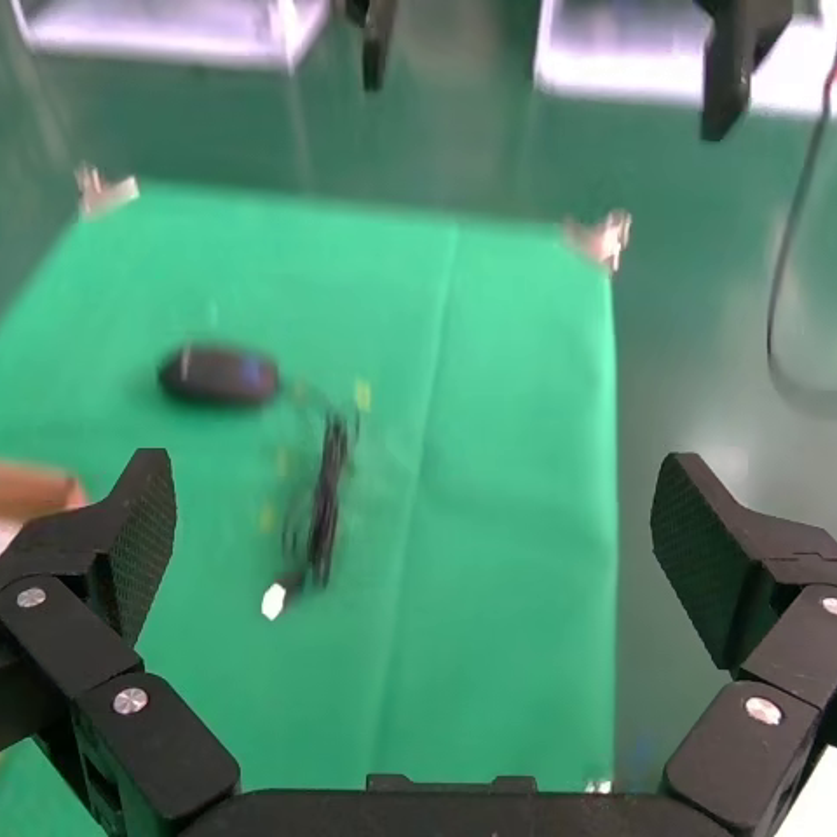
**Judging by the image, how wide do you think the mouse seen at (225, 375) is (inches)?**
2.0 inches or so.

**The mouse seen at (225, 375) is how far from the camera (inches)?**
Its depth is about 25.5 inches.

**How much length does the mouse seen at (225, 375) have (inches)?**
About 4.1 inches.

